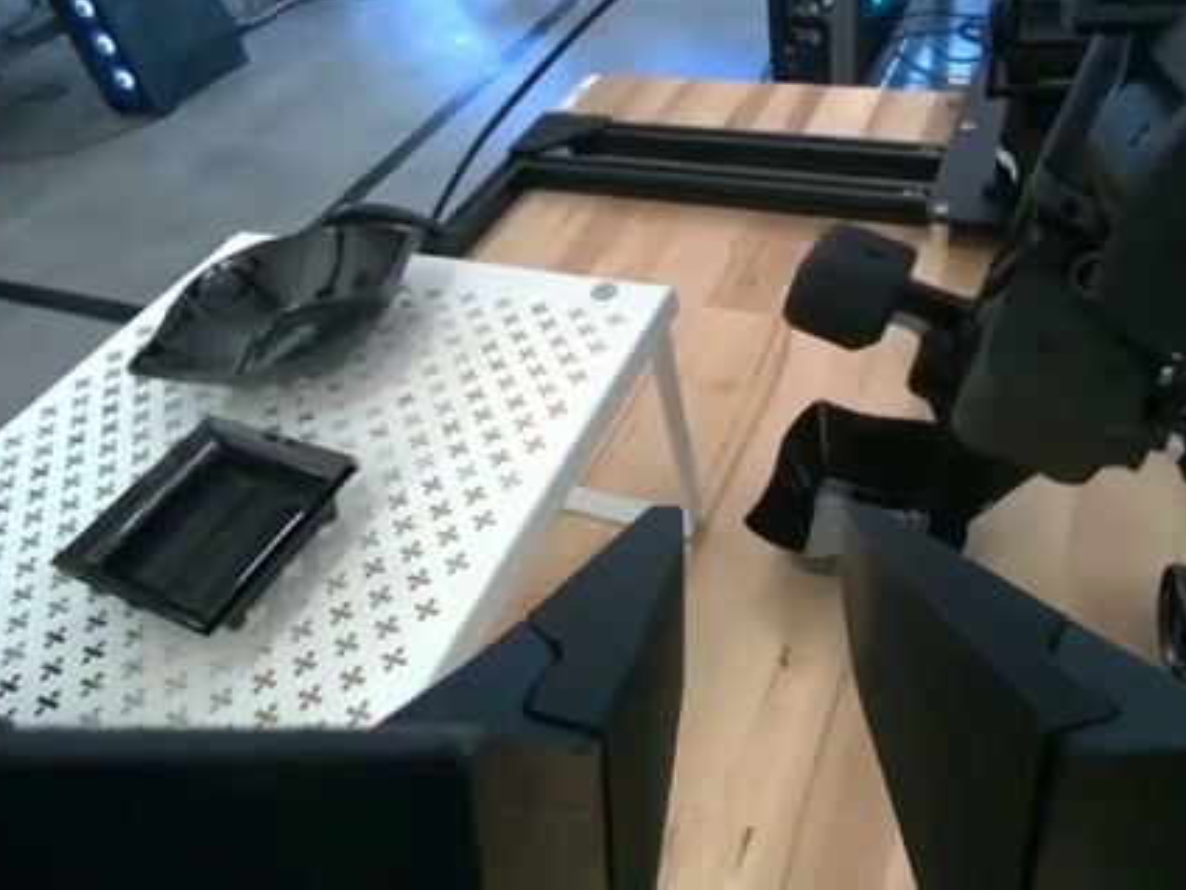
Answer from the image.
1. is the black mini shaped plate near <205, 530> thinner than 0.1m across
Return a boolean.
true
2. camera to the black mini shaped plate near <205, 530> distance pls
about 0.265m
